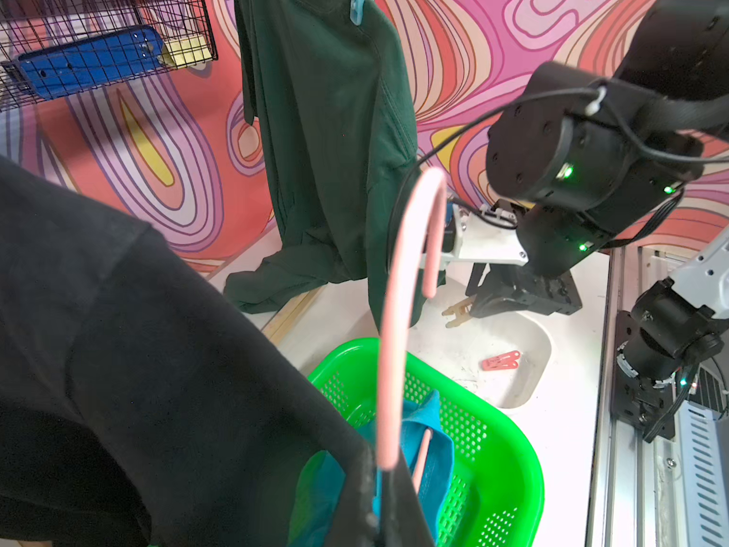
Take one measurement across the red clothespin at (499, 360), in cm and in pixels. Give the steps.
True size: about 5.6 cm
Opposite edges: (481, 362), (519, 359)
Apparent size = sqrt((519 - 481)^2 + (362 - 359)^2) = 38 px
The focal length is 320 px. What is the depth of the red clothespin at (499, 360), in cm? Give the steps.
Distance from the camera = focal length * true size / apparent size = 320 * 5.6 / 38 = 47.2 cm
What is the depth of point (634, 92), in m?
0.172
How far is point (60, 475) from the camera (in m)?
0.245
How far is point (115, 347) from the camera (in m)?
0.092
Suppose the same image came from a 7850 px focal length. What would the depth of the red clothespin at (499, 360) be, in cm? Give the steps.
Distance from the camera = focal length * true size / apparent size = 7850 * 5.6 / 38 = 1156.8 cm
